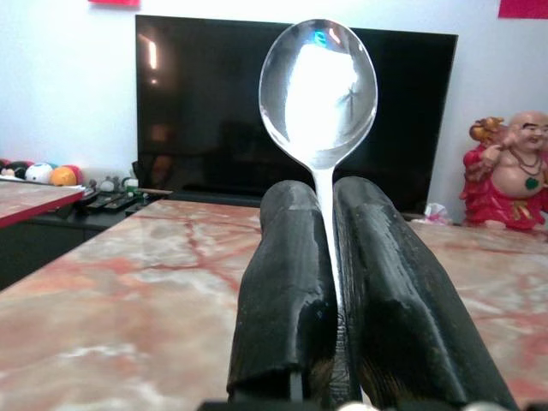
What depth would a depth sensor at the camera report for pixel (502, 154) in cm? Roughly is fine.
=> ~114 cm
Out of pixel (474, 336) and the spoon @ (318, 90), which is closer in?
=> pixel (474, 336)
What's the range from the camera to pixel (500, 144) in cm? Roughly is fine.
=> ~114 cm
